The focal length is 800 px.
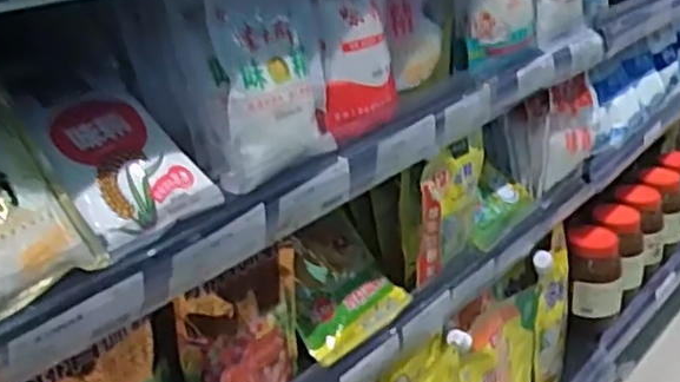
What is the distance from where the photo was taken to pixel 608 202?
1343 millimetres

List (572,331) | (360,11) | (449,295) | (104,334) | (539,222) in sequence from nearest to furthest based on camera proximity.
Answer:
(104,334) < (360,11) < (449,295) < (539,222) < (572,331)

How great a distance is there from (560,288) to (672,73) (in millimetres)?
596

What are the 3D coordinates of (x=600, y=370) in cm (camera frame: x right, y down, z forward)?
(40.1, 27.6, 124.1)

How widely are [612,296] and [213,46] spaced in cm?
91.3

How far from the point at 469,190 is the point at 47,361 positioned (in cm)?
50.0

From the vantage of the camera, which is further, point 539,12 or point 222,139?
point 539,12

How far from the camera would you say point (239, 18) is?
1.848 ft

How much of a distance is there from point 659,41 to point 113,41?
3.847 feet

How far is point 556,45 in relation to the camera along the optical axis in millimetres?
981

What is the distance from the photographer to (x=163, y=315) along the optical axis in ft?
1.90

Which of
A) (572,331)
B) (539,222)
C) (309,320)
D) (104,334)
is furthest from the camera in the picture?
(572,331)

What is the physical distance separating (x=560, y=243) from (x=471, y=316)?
25.0 cm

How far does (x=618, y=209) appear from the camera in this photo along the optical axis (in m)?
1.33

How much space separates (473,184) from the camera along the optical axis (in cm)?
87.3

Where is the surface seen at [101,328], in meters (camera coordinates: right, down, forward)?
(-0.159, 0.091, 0.535)

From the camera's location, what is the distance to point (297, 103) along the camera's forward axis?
2.043ft

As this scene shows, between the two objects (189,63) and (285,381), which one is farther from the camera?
(285,381)

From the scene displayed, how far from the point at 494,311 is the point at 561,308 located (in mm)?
243

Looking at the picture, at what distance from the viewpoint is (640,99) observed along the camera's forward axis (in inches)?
53.00

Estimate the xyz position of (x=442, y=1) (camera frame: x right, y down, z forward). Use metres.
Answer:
(0.103, -0.189, 0.797)

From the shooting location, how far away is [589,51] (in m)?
1.03

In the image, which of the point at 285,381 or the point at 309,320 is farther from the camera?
the point at 309,320
